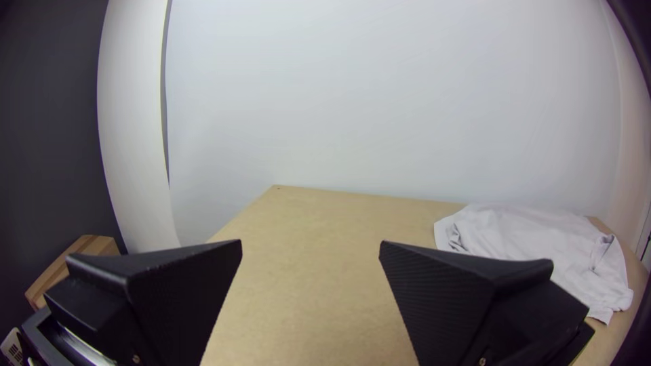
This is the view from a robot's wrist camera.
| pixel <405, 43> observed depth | 44 centimeters. |
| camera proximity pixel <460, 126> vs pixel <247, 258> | Pixel <247, 258>. |
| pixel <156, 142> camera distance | 67 centimeters. |
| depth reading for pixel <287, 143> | 57 centimeters. |
